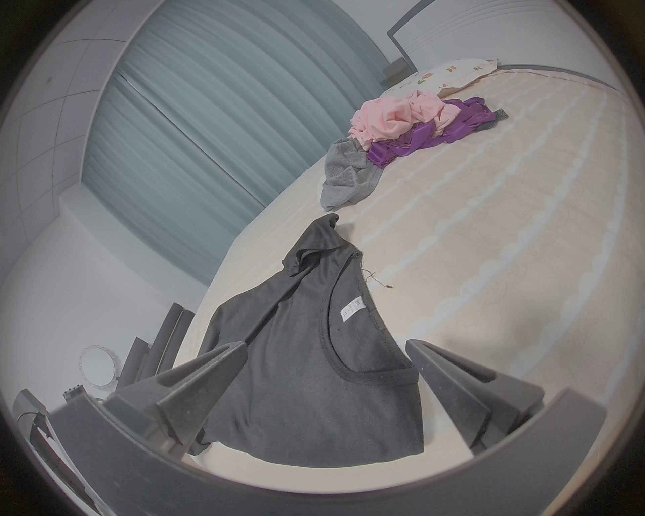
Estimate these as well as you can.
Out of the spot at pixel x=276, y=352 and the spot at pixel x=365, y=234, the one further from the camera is the spot at pixel x=365, y=234.
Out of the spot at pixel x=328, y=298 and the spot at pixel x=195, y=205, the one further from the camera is the spot at pixel x=195, y=205.
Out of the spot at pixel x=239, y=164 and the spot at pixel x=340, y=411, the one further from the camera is the spot at pixel x=239, y=164.
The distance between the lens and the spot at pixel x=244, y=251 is 832 mm.
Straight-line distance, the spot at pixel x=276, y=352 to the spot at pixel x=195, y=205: 1930 mm.
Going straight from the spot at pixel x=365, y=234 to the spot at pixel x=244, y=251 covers 727 mm.
